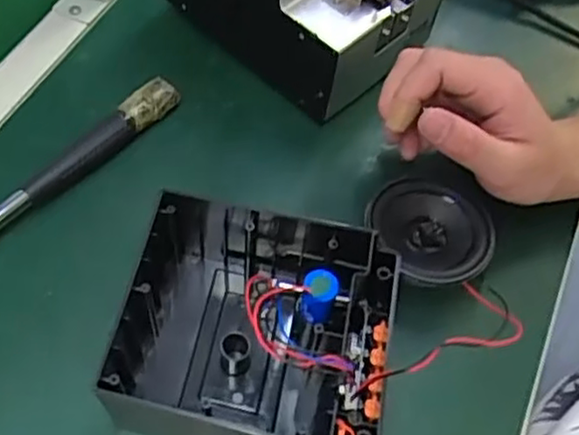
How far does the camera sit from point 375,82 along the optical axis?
1.685 feet

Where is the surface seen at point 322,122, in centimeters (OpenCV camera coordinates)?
(2.4, -7.1, 50.8)

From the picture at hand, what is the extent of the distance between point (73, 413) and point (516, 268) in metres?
0.283

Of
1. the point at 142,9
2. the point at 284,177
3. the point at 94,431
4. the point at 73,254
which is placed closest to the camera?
the point at 94,431

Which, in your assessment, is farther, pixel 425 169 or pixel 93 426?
pixel 425 169

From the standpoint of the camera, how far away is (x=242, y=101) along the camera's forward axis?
0.509m

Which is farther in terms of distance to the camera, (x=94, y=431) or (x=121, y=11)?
(x=121, y=11)

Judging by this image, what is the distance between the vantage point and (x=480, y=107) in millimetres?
408

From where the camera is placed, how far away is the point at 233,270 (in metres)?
0.438

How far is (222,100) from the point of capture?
1.665 feet

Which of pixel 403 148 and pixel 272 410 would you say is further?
pixel 403 148

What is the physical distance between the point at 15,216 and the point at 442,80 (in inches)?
11.21

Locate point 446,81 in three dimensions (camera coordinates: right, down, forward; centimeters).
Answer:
(9.0, -7.9, 40.5)

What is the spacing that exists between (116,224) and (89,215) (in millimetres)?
19

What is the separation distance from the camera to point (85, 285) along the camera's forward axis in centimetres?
43.2

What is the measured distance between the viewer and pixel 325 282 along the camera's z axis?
1.214ft

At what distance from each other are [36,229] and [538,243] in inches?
12.75

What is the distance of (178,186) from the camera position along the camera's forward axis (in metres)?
0.475

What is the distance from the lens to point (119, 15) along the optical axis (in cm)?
53.6

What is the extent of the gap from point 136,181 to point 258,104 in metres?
0.112

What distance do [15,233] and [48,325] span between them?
0.218ft

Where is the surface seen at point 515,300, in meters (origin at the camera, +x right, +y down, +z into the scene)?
(0.137, 0.049, 0.450)

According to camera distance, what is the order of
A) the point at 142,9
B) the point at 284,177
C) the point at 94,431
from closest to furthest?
the point at 94,431, the point at 284,177, the point at 142,9
